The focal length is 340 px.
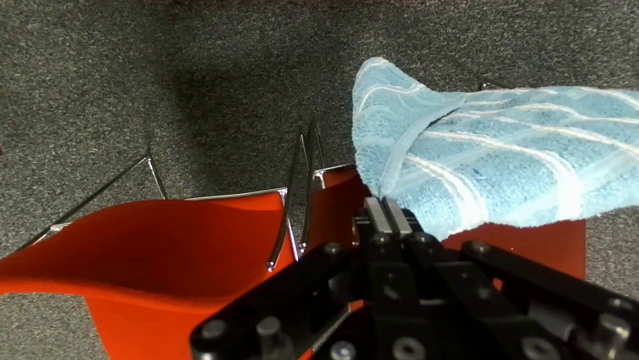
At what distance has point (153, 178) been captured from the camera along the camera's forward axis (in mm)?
1065

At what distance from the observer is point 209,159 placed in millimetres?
1039

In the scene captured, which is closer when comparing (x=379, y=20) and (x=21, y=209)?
(x=379, y=20)

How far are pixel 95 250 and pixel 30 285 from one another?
0.298 feet

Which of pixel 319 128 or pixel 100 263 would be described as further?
pixel 319 128

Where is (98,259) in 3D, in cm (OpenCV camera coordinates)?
(-22.2, 8.2, 35.0)

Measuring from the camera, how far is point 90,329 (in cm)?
128.4

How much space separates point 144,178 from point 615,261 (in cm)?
155.3

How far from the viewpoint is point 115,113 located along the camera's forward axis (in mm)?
998

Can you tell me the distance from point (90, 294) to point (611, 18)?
123.8 cm

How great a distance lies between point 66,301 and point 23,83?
0.769 metres

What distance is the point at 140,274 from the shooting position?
1.059ft

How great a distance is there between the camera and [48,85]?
3.192 feet

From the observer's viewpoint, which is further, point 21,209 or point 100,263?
point 21,209

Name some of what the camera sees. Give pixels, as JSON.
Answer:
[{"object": "cloth", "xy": [499, 150]}]

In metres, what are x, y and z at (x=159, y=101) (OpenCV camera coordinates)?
(-0.445, -0.223, 0.982)

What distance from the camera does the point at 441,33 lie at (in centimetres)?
90.5

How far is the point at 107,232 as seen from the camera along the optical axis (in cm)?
44.5
